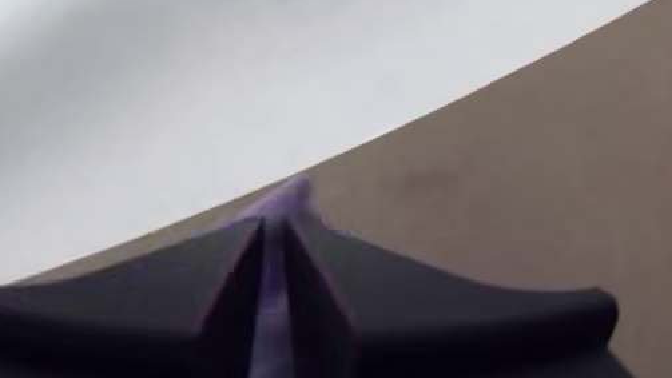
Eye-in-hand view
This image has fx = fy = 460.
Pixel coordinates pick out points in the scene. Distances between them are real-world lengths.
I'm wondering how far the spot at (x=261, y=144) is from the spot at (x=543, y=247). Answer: Approximately 232 millimetres.
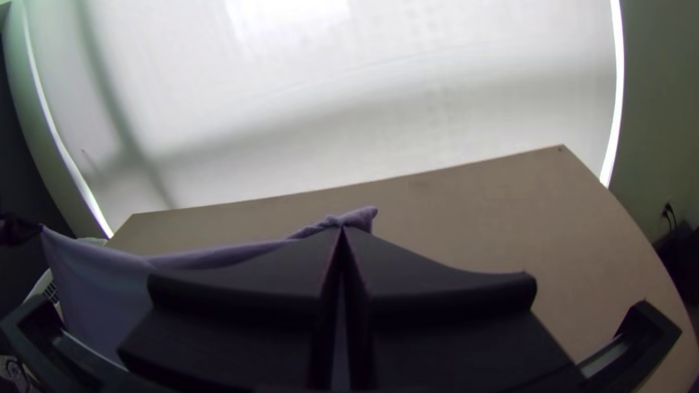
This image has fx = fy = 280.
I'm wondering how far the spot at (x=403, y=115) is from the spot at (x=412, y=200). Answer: Approximately 190 millimetres.
